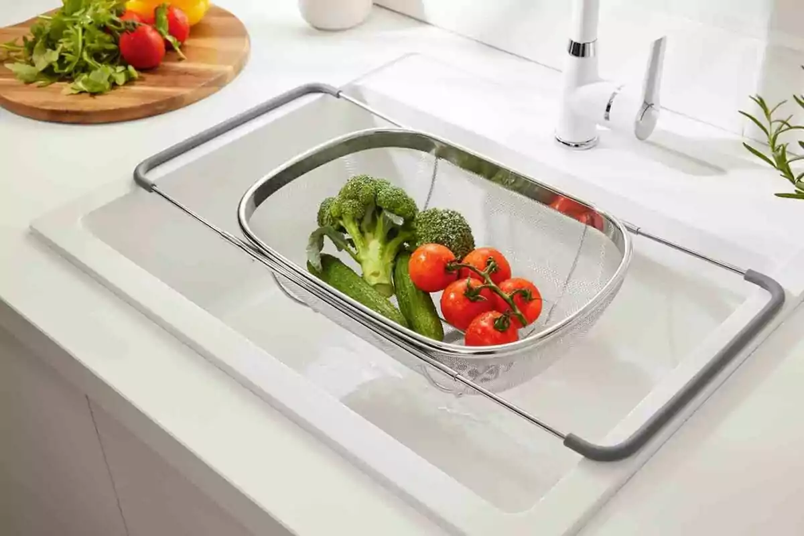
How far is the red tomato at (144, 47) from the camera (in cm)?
115.3
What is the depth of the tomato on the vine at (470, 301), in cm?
83.8
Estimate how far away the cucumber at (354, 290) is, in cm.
90.1
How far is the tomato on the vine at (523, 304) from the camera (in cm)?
84.4
